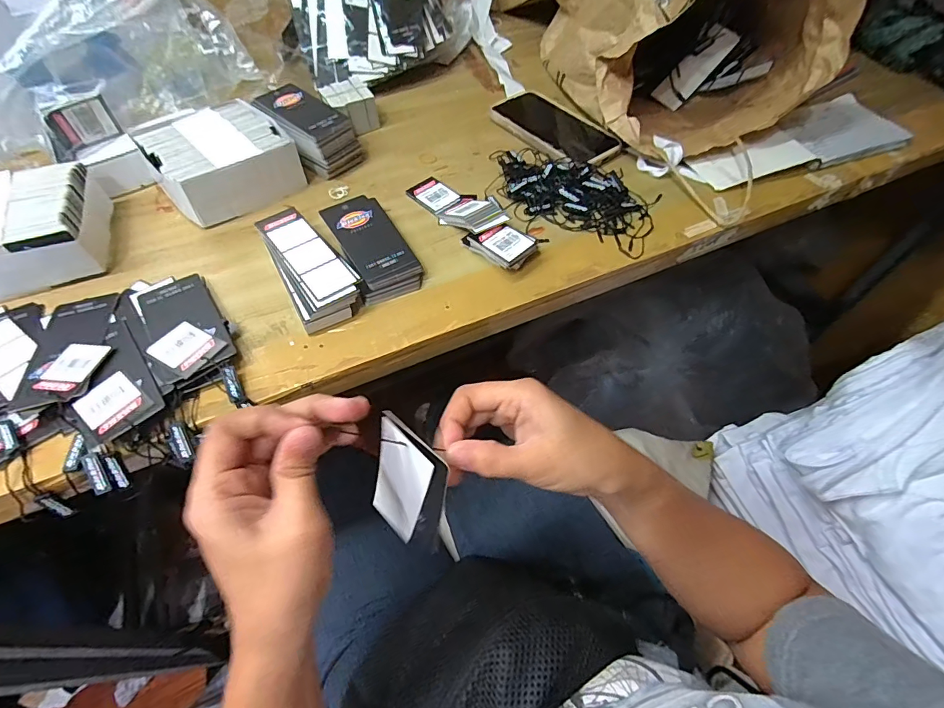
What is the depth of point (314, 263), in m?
0.366
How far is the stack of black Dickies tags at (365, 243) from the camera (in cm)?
40.2
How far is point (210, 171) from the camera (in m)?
0.418
